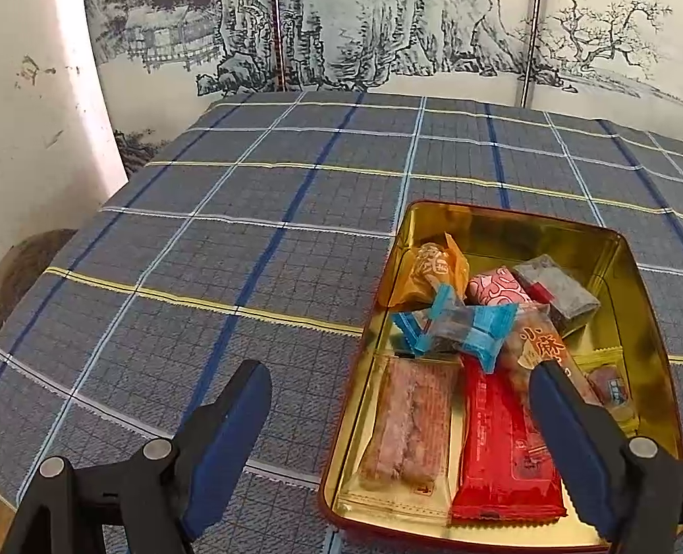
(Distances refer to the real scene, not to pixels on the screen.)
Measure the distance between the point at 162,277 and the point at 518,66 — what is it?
72.3 cm

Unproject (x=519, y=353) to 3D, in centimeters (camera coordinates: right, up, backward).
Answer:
(10.0, -4.5, -21.1)

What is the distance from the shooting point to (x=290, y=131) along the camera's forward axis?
1.773 feet

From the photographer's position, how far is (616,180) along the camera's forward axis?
1.364ft

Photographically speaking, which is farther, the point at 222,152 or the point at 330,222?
the point at 222,152

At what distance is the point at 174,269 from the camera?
341 millimetres

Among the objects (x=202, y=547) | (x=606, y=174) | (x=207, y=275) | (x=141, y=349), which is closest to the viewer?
(x=202, y=547)

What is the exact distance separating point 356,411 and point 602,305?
20.5 centimetres

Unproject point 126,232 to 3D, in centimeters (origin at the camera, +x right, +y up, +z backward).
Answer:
(-23.3, 4.4, -39.0)

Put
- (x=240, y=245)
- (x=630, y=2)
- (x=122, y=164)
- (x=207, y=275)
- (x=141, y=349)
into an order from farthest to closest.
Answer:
(x=122, y=164) → (x=630, y=2) → (x=240, y=245) → (x=207, y=275) → (x=141, y=349)

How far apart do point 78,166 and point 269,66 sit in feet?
1.924

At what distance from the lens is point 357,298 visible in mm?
303

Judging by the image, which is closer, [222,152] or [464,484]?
[464,484]

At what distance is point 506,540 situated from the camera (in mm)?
165

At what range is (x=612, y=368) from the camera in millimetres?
205

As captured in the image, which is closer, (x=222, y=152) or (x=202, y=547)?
(x=202, y=547)

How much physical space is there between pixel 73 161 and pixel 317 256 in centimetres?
91.6

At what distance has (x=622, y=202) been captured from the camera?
0.378 meters

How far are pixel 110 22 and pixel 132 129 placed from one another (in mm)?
287

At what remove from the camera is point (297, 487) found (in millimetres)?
202

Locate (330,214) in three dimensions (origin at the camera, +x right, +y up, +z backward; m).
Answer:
(-0.011, 0.059, -0.386)

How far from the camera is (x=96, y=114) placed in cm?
86.4

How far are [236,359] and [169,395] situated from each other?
0.178 ft
